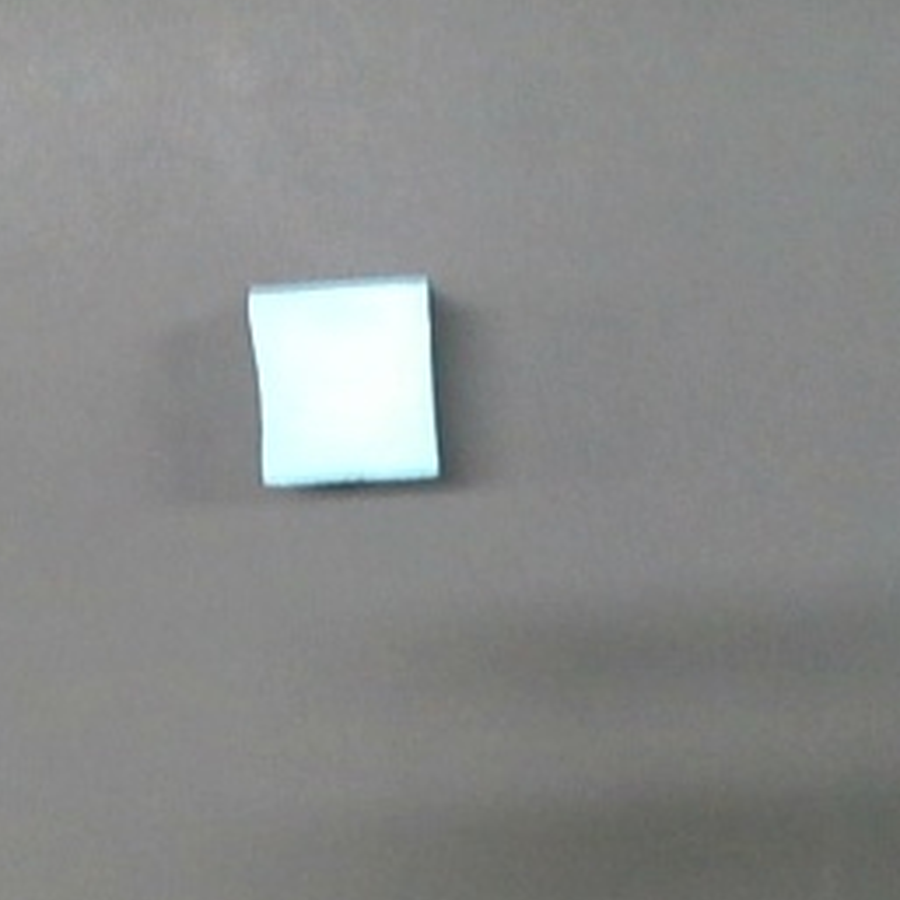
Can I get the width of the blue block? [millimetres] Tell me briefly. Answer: 58 mm or so.
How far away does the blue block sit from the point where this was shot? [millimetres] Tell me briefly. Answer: Around 444 mm.
